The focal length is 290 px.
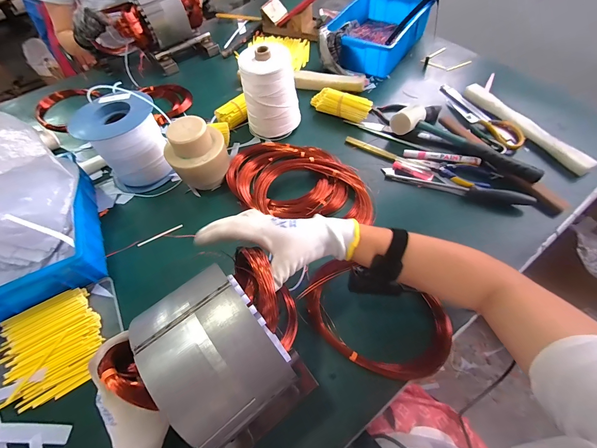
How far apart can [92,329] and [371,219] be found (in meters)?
0.500

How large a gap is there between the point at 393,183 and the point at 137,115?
1.664 ft

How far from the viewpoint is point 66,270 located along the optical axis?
0.451 metres

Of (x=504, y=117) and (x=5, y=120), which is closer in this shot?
(x=5, y=120)

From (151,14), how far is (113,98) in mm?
366

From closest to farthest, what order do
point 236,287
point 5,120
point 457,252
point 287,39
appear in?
1. point 236,287
2. point 457,252
3. point 5,120
4. point 287,39

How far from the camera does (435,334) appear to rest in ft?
1.410

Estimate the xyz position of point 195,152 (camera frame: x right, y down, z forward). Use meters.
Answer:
(-0.190, -0.132, 0.538)

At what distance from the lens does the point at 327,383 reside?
40.9cm

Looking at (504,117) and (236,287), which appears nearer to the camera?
(236,287)

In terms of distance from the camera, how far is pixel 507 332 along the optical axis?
0.317m

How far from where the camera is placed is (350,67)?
77.9cm

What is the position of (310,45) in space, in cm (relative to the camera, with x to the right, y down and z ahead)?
(3.7, -53.9, 88.4)

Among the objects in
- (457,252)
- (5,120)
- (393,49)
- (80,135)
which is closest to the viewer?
(457,252)

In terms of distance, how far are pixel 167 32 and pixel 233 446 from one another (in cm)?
97.5

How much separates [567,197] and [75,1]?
1.418 m

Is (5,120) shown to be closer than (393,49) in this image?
Yes

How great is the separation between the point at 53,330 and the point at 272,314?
1.262 feet

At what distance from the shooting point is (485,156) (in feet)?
1.836

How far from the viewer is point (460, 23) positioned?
55.84 inches

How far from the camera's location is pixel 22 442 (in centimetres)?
38.6

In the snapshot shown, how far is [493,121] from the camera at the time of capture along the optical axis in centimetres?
63.9

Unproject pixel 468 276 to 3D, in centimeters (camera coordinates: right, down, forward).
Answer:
(19.4, 6.0, 33.4)
